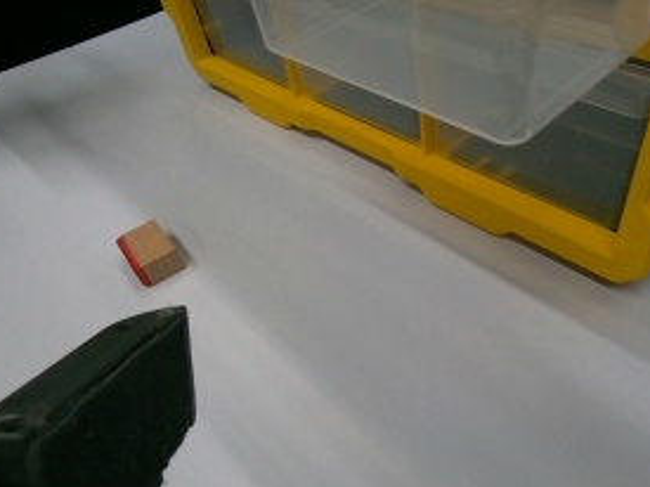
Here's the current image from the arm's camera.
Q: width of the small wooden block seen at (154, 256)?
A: 2.5 centimetres
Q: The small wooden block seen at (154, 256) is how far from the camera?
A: 27.8 centimetres
